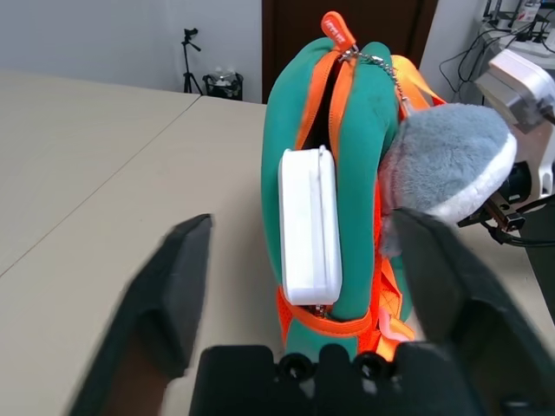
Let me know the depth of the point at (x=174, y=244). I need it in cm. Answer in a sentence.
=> It's about 9.9 cm away.
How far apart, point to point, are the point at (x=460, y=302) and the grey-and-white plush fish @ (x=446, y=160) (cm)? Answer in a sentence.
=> It comes to 13.4 cm.
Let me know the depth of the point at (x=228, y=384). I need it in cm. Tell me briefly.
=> 6.4 cm, roughly.
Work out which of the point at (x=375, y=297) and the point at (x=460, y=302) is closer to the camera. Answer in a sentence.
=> The point at (x=460, y=302) is in front.
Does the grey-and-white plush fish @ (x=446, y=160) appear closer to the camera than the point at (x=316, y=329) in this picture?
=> Yes.
